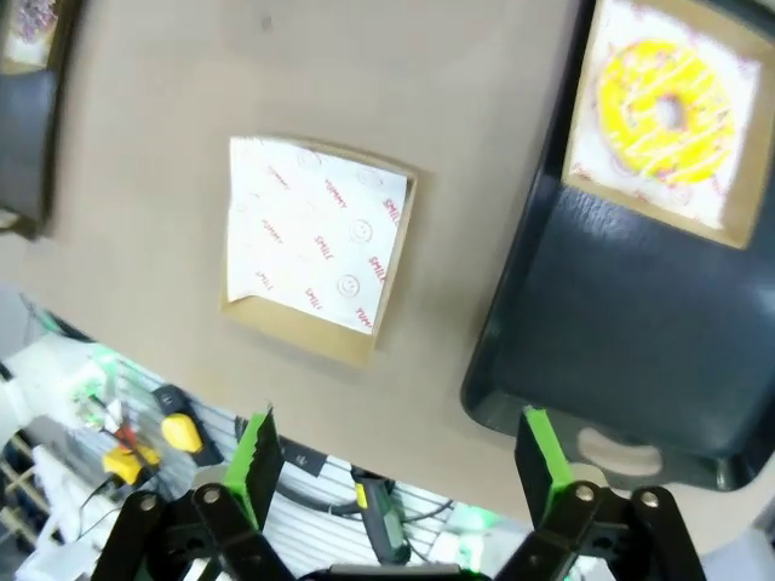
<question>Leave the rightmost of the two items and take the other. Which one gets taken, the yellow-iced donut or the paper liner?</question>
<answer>The paper liner.</answer>
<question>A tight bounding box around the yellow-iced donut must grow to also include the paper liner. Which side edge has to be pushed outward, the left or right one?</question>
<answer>Left.</answer>
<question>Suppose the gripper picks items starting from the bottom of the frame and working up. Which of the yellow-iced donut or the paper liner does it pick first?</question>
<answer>The paper liner.</answer>
